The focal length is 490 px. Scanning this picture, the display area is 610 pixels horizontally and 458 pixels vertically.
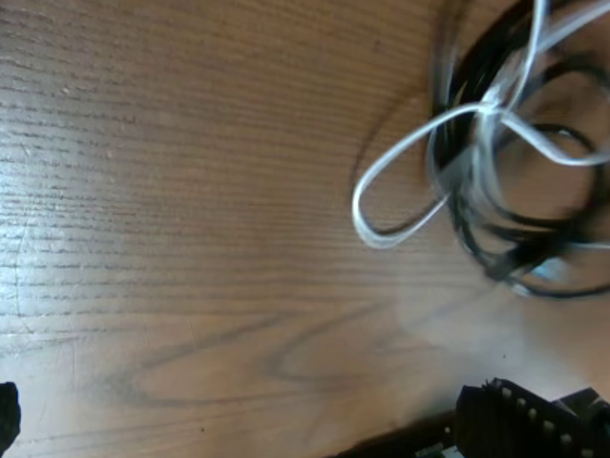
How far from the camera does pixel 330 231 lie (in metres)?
0.246

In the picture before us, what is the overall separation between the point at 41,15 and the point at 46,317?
4.50 inches

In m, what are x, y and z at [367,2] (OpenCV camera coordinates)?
(0.022, -0.081, 0.178)

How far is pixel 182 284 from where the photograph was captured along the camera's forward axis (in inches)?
8.33

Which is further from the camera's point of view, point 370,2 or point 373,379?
point 373,379

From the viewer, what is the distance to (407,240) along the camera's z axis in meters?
0.290

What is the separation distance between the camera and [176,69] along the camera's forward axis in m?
0.153

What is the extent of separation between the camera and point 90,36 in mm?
132

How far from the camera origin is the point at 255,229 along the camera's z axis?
216 mm

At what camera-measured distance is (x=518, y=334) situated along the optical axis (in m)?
0.506

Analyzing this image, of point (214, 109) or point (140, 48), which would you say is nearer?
point (140, 48)

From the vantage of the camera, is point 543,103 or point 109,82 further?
point 543,103

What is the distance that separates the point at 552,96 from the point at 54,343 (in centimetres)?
27.9

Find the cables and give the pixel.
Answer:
(536,132)

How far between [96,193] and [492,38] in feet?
0.596

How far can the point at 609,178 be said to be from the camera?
1.262ft

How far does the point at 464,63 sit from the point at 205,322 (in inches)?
6.67

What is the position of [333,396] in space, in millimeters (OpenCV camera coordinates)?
(20, 126, 368)
